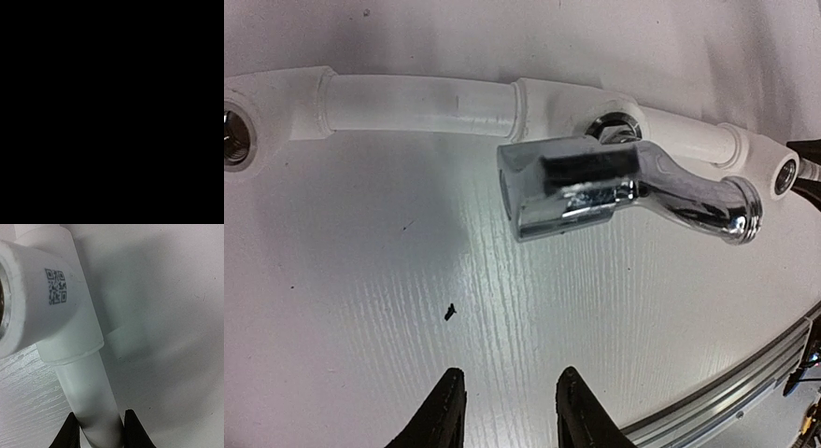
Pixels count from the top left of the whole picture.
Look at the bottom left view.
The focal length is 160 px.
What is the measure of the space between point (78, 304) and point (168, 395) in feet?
0.314

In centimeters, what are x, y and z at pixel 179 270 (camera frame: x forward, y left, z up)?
(10.1, -4.9, 4.6)

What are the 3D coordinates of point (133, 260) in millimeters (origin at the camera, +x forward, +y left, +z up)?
(96, -15, 49)

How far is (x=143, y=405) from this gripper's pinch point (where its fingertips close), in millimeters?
33

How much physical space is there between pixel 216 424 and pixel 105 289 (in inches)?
6.76

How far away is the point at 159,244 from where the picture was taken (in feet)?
0.317

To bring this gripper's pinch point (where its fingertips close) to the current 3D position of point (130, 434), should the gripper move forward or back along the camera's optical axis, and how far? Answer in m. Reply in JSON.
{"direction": "back", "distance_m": 0.024}

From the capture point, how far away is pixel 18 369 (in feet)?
0.315

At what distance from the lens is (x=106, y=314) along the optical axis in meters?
0.099

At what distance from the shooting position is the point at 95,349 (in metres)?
0.073

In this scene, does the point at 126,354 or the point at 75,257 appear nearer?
the point at 75,257

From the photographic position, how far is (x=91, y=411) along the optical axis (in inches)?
2.92

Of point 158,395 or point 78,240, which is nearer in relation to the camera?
point 78,240

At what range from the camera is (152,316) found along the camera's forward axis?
10.3 cm

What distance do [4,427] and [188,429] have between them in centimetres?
16.6

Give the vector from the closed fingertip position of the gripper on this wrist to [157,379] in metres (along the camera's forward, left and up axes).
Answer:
(0.016, -0.036, 0.021)

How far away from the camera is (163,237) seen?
3.79 inches

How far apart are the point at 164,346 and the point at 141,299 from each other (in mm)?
36

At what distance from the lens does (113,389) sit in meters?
0.107

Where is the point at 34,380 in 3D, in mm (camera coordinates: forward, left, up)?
(99, 53, -30)

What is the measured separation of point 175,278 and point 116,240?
0.048 meters

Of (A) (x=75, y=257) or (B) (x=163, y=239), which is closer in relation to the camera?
(A) (x=75, y=257)

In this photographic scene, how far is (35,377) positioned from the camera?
3.88 inches

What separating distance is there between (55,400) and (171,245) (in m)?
0.137

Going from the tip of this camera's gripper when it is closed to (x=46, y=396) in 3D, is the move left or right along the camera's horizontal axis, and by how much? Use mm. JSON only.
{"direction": "left", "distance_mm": 42}
